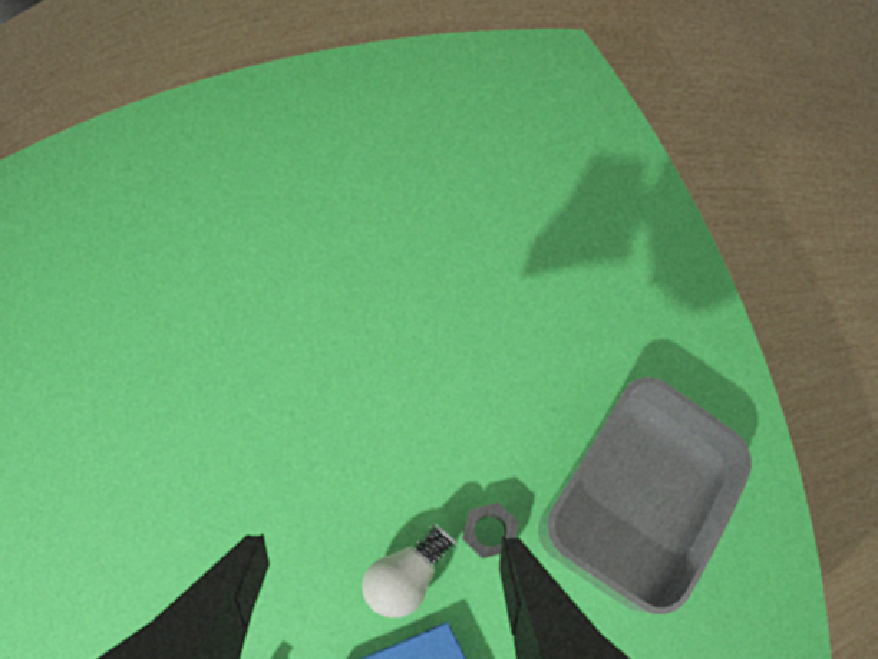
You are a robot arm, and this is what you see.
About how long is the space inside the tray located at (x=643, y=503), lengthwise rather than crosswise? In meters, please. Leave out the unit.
0.100
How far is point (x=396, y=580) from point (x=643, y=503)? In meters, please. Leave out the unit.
0.137
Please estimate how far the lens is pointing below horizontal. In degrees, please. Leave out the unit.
63
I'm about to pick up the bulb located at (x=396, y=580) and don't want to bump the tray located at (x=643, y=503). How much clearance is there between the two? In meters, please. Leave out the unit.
0.043
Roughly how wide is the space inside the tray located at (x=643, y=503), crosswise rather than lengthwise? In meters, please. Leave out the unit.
0.080
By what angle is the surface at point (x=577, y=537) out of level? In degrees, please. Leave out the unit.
0
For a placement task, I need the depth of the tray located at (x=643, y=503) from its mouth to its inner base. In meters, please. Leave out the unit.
0.024
